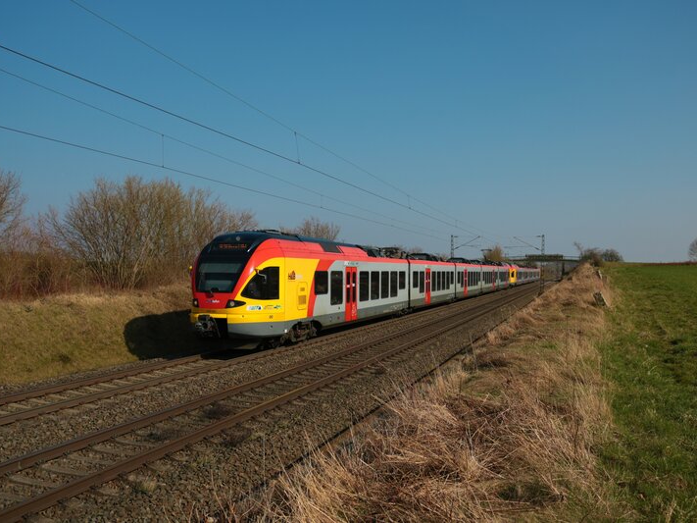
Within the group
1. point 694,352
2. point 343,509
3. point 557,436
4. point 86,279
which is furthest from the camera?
point 86,279

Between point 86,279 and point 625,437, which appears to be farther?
point 86,279

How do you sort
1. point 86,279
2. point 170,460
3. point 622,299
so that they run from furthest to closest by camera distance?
point 622,299 → point 86,279 → point 170,460

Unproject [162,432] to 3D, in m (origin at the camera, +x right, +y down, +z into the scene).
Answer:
(-2.69, 2.46, 7.13)

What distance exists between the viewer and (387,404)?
6.78 metres

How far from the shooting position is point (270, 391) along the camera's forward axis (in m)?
9.54

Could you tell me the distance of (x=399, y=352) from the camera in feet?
46.1

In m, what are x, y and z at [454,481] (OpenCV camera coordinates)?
(0.93, 1.93, 4.33)

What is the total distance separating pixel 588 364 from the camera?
9.21 m

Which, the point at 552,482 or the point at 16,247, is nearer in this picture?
the point at 552,482

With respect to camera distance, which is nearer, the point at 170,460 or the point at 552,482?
the point at 552,482

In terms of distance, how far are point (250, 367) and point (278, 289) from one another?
2.42 metres

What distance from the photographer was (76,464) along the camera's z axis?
19.5 feet

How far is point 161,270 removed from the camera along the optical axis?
24253mm

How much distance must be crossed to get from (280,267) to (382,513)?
10.1 meters

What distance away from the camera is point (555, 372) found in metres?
8.22

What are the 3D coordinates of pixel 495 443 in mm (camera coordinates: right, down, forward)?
(1500, 1851, 5012)

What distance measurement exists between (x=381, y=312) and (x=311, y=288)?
20.4 feet

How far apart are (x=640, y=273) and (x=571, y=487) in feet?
213

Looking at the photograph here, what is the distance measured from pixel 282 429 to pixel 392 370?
183 inches

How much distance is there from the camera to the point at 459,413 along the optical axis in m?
6.30

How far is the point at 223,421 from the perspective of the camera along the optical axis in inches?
291

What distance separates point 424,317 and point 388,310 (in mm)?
3316
